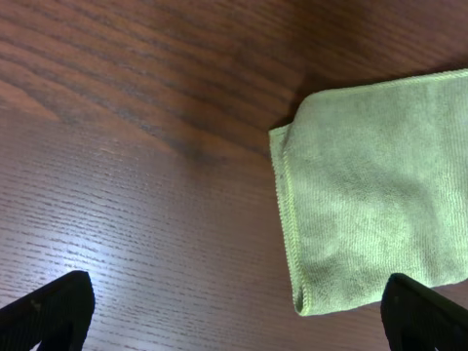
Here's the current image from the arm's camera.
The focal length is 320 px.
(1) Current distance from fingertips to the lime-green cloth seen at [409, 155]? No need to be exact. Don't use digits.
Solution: Seven inches.
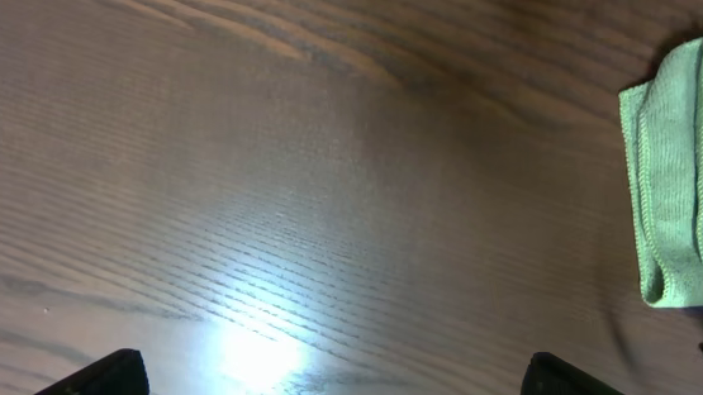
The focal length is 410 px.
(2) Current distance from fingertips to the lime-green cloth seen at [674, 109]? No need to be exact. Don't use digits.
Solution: Ten inches.
